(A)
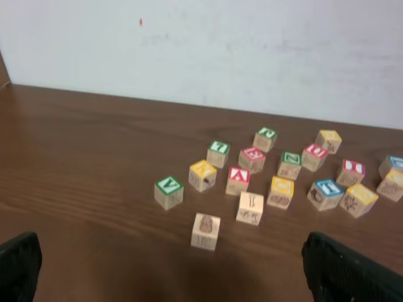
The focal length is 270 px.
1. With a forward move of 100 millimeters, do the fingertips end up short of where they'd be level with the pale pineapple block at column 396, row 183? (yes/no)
Yes
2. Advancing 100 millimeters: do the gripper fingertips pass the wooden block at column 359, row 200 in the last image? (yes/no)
No
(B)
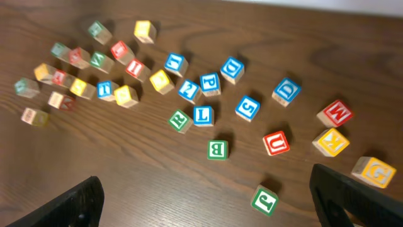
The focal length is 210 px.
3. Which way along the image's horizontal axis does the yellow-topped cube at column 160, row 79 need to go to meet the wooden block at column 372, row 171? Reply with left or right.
right
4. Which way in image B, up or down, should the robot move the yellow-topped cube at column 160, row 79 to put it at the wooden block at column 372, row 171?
down
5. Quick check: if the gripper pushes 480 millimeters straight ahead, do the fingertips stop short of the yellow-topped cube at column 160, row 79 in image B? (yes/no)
No
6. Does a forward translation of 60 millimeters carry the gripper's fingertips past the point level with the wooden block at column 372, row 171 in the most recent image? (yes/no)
No
